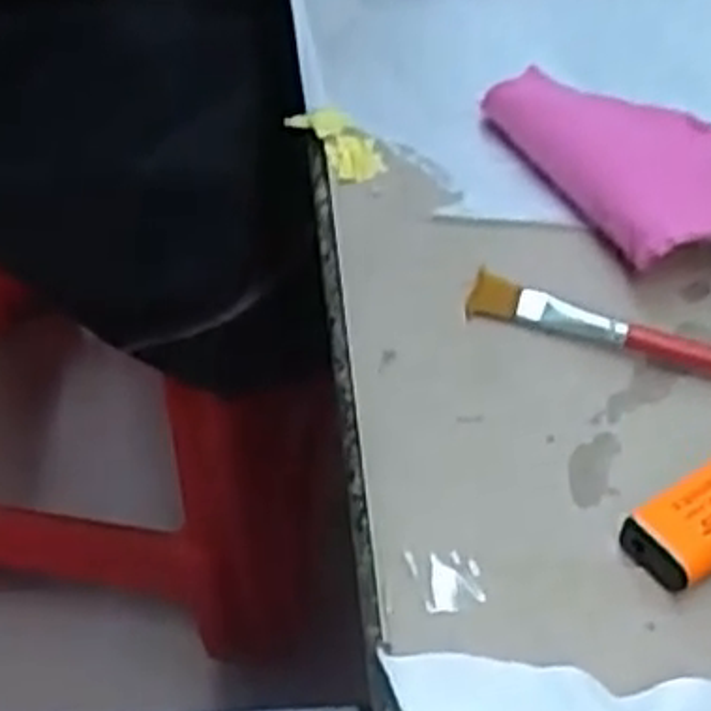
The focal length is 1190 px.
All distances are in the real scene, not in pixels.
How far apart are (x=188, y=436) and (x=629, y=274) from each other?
576 mm

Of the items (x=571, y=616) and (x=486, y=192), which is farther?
(x=486, y=192)

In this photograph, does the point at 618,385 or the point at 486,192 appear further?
the point at 486,192

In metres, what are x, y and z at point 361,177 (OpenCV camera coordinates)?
(0.002, -0.060, 0.402)

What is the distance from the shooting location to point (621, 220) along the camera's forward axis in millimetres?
381

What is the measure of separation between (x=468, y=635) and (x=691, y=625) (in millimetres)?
57

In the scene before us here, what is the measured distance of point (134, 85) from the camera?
24.78 inches

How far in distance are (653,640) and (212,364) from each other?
0.501 metres

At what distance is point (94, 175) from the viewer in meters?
0.678

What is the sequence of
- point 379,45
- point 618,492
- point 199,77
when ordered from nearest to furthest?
point 618,492
point 379,45
point 199,77

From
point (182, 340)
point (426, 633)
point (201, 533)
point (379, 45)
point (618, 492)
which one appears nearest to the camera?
point (426, 633)

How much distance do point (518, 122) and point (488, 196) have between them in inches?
1.20

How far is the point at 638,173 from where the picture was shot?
39.4cm

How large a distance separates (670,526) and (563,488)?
0.032 metres

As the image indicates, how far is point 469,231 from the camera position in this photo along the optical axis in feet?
1.280

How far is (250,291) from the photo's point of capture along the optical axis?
66.8cm

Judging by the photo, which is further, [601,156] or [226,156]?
[226,156]

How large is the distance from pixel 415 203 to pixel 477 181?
2.5 cm

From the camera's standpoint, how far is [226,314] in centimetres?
68.2

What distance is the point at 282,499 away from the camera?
0.939m

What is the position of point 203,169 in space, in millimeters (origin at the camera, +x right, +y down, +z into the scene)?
(-85, -104, 672)

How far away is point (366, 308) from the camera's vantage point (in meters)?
0.370

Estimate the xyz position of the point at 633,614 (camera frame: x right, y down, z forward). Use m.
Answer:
(0.071, 0.066, 0.305)
